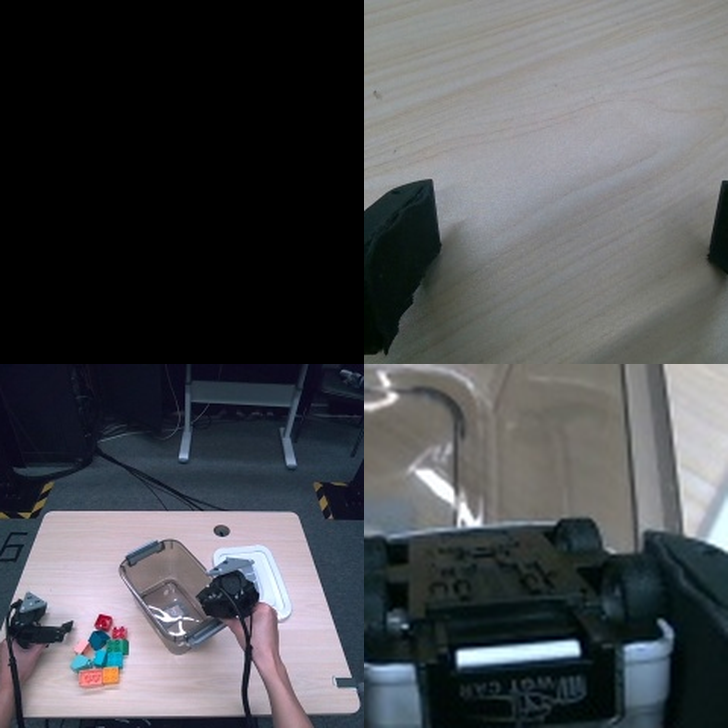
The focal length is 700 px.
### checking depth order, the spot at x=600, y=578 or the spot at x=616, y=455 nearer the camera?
the spot at x=600, y=578

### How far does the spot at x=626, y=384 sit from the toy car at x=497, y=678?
0.097 m

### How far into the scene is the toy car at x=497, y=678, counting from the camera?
0.079 m

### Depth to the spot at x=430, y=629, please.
0.082 m

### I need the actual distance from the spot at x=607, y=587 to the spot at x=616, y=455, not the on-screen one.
0.071 m

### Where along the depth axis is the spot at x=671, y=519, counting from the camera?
0.146 m

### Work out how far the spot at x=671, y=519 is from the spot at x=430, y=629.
0.076 m

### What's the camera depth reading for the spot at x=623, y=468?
0.153 m

